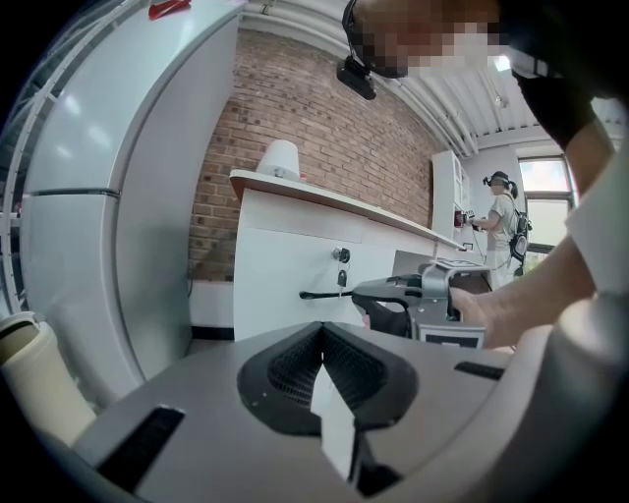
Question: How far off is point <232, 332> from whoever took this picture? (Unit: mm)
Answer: 750 millimetres

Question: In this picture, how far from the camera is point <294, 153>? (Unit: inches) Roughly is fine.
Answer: 25 inches

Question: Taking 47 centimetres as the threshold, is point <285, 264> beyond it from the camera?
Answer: No

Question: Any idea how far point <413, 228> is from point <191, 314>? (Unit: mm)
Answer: 1123 millimetres

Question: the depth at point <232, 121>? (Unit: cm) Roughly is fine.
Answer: 64 centimetres

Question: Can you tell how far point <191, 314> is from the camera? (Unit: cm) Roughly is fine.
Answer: 64 centimetres

